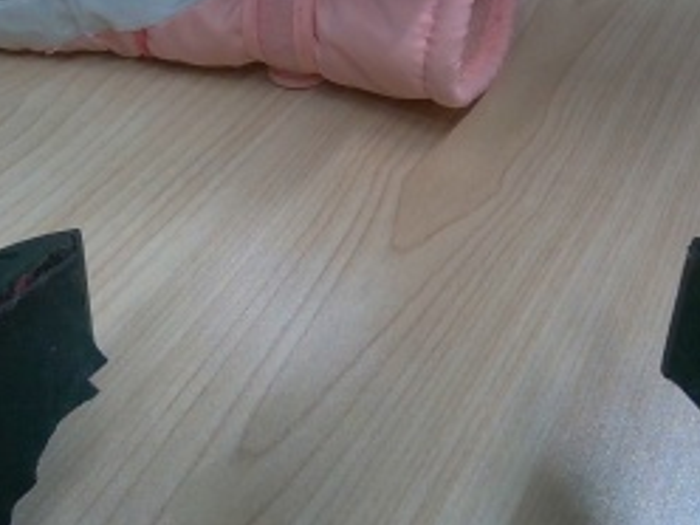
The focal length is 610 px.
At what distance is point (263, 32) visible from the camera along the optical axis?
17.0cm

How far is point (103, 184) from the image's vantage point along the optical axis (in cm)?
16.4

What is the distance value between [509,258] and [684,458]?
0.174 ft

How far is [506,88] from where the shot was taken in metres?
0.18

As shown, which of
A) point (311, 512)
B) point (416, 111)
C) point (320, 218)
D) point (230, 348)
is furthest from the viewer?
point (416, 111)

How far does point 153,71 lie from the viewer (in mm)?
195

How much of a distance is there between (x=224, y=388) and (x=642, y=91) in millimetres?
147

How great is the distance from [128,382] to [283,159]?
7.3 cm

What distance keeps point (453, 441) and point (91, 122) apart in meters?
0.14

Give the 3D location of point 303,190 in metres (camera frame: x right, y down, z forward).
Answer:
(-0.012, -0.019, 0.161)

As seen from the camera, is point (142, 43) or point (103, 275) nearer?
point (103, 275)

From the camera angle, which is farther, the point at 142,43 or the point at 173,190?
the point at 142,43

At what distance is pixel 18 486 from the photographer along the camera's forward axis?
0.07 meters

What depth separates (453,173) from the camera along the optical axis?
0.16 metres

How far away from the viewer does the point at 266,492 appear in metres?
0.11

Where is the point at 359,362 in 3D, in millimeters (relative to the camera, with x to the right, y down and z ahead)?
(2, 21, 130)

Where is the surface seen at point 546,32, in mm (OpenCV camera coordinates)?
(65, -77, 203)

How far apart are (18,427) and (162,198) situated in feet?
0.31

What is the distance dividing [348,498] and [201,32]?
13.5 cm

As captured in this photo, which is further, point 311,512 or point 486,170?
point 486,170

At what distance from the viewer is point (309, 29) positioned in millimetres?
164

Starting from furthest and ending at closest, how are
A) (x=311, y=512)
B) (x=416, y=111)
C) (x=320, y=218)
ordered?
1. (x=416, y=111)
2. (x=320, y=218)
3. (x=311, y=512)

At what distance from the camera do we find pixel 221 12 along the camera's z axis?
0.17 m
